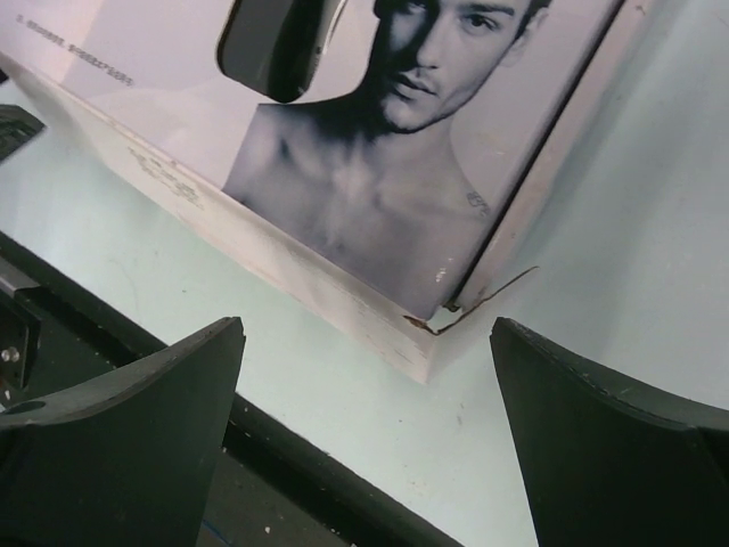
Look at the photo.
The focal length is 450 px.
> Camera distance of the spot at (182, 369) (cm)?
10.5 cm
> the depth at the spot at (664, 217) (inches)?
6.8 in
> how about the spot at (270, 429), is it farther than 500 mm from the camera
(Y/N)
N
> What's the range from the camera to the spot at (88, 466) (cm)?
7.0 cm
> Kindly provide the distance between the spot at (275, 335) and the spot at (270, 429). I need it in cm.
6.2 cm
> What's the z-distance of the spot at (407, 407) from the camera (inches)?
9.3 in
